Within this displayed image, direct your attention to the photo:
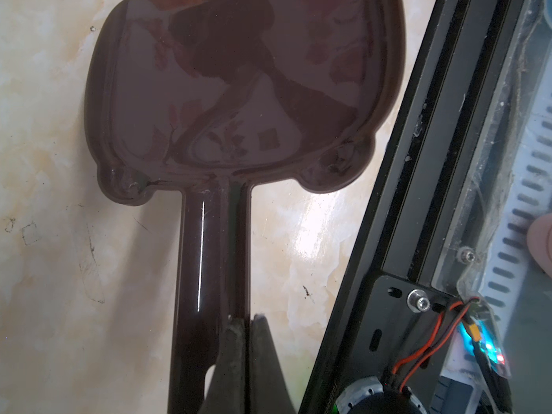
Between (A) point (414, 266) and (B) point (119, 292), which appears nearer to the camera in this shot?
(B) point (119, 292)

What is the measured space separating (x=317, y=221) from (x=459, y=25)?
175mm

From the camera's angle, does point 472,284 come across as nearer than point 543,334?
Yes

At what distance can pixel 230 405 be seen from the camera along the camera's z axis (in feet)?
0.194

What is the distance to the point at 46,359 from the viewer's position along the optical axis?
179 mm

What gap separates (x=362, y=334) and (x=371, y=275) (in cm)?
4.0

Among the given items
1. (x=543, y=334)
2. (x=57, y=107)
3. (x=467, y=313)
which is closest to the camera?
(x=57, y=107)

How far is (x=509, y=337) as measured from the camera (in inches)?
9.33

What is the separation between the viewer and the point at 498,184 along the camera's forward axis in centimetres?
22.1

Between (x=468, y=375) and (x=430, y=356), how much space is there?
0.041 metres

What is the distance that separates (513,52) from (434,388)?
0.794 ft

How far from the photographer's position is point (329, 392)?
0.217 meters

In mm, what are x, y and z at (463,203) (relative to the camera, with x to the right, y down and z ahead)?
(139, -4, 219)

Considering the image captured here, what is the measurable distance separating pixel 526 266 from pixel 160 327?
28.2 centimetres

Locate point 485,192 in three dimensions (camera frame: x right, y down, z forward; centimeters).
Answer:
(15.5, -1.2, 22.0)

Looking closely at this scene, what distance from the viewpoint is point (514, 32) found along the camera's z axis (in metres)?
0.214

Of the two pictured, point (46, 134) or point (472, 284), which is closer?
point (46, 134)

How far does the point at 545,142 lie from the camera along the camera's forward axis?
0.742 feet

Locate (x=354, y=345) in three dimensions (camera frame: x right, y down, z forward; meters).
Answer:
(0.055, 0.092, 0.207)

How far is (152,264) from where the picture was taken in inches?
7.32

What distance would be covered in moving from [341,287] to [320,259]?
0.030m

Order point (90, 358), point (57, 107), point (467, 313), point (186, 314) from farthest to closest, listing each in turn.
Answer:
point (467, 313), point (90, 358), point (57, 107), point (186, 314)

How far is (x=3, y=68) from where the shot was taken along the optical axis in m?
0.154
